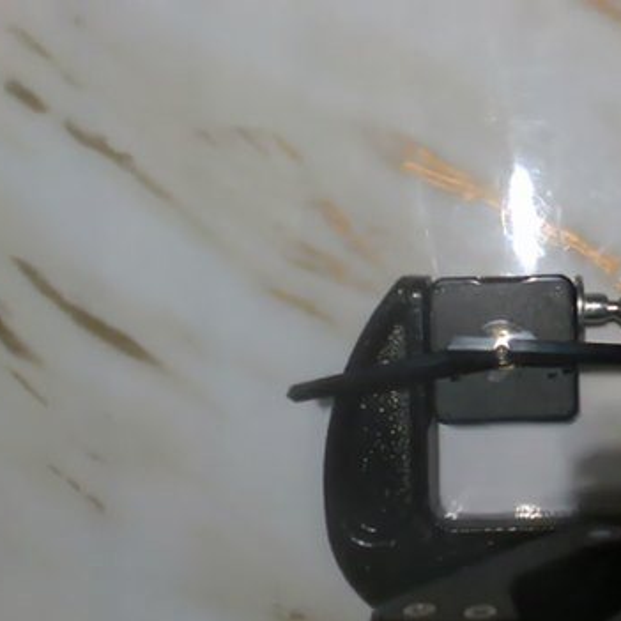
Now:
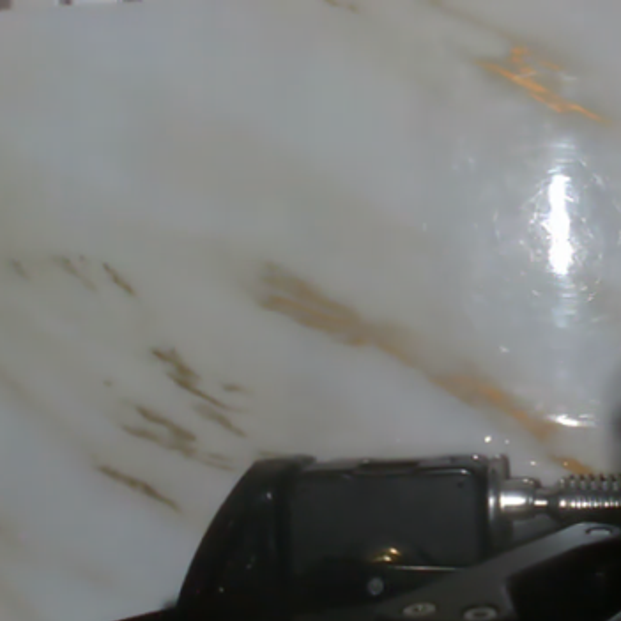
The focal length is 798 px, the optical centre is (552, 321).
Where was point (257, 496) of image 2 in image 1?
[407, 295]
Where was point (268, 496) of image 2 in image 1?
[415, 295]
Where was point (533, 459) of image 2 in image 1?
[602, 284]
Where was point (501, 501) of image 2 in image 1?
[585, 304]
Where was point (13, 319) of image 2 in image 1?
[201, 176]
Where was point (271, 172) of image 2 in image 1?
[404, 67]
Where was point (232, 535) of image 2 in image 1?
[388, 326]
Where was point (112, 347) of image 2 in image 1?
[280, 199]
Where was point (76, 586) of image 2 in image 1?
[251, 382]
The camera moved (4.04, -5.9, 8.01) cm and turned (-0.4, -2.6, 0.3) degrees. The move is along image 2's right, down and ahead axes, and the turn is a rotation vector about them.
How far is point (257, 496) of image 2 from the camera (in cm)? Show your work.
In image 1: (407, 295)
Lens distortion: small
Corrected for the turn = (407, 295) rotated by (0.4, 2.6, -0.3) degrees = (444, 290)
Parallax in y = 290 - 496 = -206 px
Pixels from centre = 290 - 321 = -31 px
Depth = (focal length * move down - pixels from centre * move ahead) / parallax = (798 * (-5.9) - (-31) * 8.01) / (-206) = (-4708.2 - (-248.31)) / (-206) = -4459.89 / (-206) = 21.6 cm
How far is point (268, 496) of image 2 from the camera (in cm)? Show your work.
In image 1: (415, 295)
Lens distortion: small
Corrected for the turn = (415, 295) rotated by (0.4, 2.6, -0.3) degrees = (452, 290)
Parallax in y = 290 - 496 = -206 px
Pixels from centre = 290 - 321 = -31 px
Depth = (focal length * move down - pixels from centre * move ahead) / parallax = (798 * (-5.9) - (-31) * 8.01) / (-206) = (-4708.2 - (-248.31)) / (-206) = -4459.89 / (-206) = 21.6 cm
